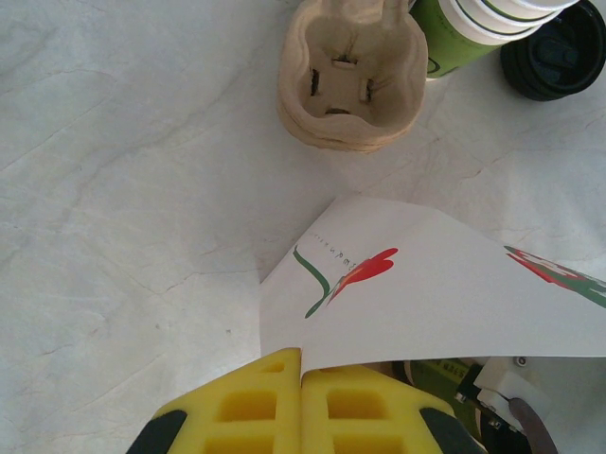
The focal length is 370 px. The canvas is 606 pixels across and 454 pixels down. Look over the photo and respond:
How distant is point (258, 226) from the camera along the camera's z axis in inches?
13.14

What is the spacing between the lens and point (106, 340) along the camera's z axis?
0.312 metres

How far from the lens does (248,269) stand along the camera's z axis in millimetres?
332

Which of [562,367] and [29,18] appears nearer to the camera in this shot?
[562,367]

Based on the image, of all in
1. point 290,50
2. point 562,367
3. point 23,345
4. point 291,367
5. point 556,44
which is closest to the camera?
point 291,367

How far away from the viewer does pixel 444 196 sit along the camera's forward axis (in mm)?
364

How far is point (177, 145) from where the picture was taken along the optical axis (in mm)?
322

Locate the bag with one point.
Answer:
(426,284)

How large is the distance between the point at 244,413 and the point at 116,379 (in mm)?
295

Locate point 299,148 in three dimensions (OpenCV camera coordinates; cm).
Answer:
(0.2, -7.2, 34.0)

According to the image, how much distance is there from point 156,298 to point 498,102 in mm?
379

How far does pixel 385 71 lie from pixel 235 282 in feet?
0.710

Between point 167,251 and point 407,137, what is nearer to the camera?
point 167,251

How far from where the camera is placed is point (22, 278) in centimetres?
30.2

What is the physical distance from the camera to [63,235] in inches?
12.09

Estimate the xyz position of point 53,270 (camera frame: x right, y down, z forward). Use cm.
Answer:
(-20.3, 3.5, 30.6)

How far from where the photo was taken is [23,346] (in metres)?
0.302

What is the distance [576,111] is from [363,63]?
0.254 meters
